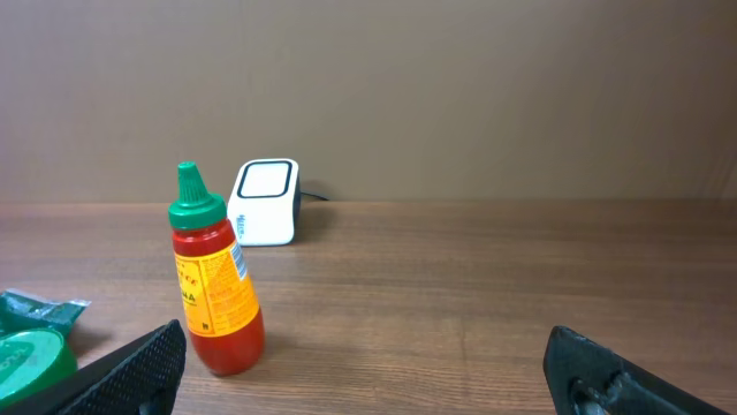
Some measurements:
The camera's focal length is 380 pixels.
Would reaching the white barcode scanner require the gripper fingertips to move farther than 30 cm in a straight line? yes
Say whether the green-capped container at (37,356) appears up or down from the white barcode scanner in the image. down
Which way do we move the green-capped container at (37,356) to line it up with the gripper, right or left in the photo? right
